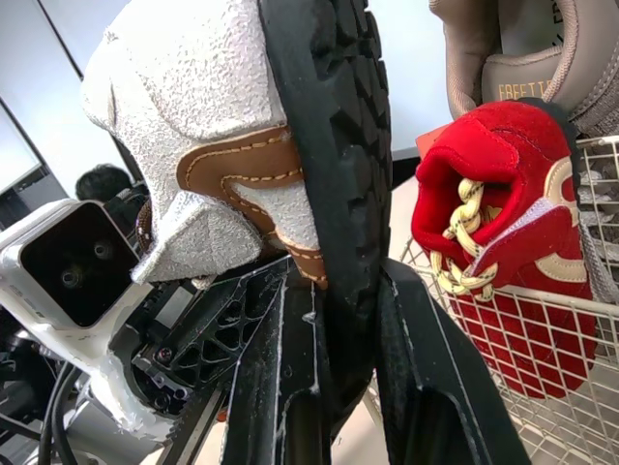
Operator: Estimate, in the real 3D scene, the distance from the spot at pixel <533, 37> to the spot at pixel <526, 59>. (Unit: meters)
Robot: 0.027 meters
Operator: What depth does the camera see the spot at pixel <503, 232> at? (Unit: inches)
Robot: 6.1 inches
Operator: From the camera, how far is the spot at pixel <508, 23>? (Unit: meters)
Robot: 0.206 meters
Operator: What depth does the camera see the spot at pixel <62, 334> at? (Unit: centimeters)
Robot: 15.1 centimeters
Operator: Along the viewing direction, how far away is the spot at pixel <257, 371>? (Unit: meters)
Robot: 0.063 meters
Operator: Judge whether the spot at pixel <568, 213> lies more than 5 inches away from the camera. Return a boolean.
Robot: true
